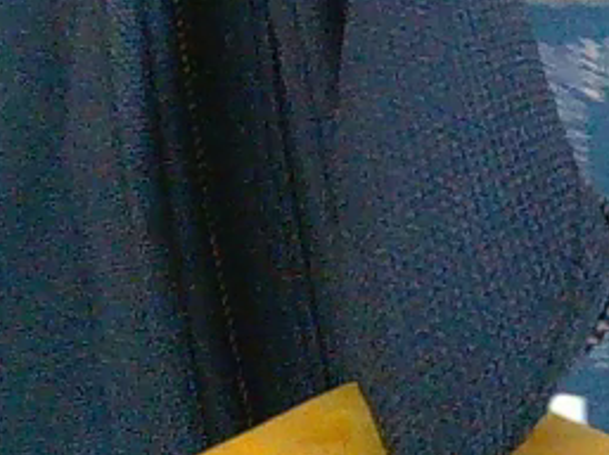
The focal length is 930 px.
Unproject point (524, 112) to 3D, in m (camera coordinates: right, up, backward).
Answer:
(0.021, 0.011, -0.085)

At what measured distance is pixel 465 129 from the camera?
0.085m

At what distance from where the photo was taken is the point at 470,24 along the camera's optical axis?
3.49 inches

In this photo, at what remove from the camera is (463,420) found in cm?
7.8

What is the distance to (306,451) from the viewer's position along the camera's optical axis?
81 millimetres

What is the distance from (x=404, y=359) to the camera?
0.263 ft

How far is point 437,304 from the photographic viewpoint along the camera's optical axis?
0.081 m

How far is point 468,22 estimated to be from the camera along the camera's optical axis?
3.50 inches

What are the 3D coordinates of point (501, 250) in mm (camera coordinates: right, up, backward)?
(17, -2, -81)

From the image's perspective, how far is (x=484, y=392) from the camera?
78 mm

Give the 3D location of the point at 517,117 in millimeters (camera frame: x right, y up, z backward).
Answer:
(20, 10, -85)

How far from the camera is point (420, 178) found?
8.4 cm
